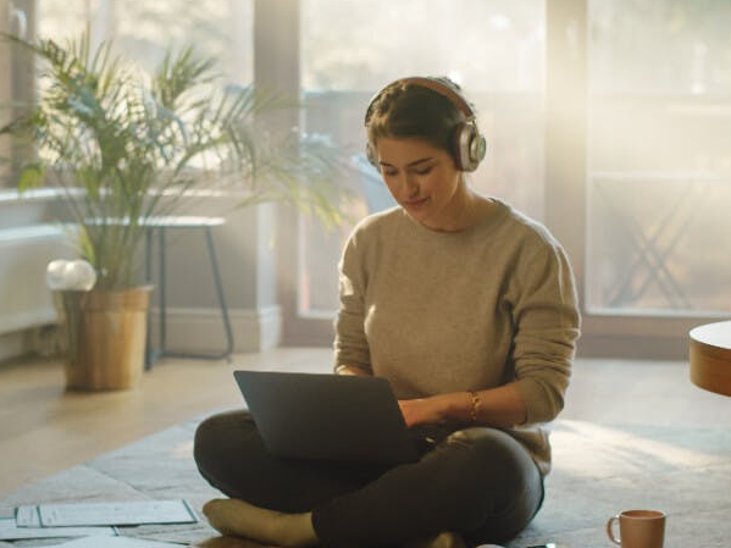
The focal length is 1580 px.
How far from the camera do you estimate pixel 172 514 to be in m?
3.11

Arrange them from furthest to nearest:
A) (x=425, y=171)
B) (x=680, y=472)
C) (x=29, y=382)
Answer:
(x=29, y=382) > (x=680, y=472) > (x=425, y=171)

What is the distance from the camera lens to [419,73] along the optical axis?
588 centimetres

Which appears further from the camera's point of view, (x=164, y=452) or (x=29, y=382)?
(x=29, y=382)

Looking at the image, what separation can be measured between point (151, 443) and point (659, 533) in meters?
1.56

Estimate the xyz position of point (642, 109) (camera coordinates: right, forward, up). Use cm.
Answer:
(97, 565, 58)

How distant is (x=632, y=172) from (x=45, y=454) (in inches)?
105

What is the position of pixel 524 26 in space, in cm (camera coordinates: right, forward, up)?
(56, 573, 88)

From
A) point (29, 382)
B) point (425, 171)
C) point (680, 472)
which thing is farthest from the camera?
point (29, 382)

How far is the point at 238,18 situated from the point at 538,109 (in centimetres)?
115

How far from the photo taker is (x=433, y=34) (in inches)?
229

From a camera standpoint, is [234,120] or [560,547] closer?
[560,547]

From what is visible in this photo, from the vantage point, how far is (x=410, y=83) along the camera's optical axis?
2699 millimetres

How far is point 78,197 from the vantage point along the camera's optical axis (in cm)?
580

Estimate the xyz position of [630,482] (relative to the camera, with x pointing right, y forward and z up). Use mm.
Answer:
(581, 3508, -459)

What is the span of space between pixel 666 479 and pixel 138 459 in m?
1.22

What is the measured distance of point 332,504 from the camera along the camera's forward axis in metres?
2.72

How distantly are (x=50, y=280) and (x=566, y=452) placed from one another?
1775mm

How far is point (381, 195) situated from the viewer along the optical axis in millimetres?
5762

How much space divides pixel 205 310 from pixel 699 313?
1.76m

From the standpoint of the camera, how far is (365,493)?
2.68 meters

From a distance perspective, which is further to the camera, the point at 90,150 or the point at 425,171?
the point at 90,150

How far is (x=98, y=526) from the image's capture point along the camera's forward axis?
3006 millimetres
